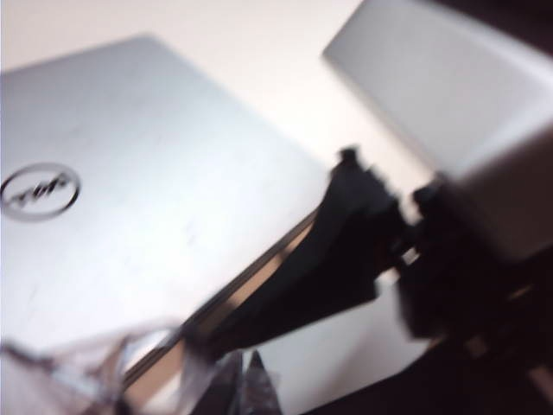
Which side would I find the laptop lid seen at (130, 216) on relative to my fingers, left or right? From what I can see, left.
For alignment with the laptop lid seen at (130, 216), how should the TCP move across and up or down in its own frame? The gripper should go 3.1 in to the left and 1.3 in down.
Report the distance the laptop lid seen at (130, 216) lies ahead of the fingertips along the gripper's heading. About 5.1 in, forward only.
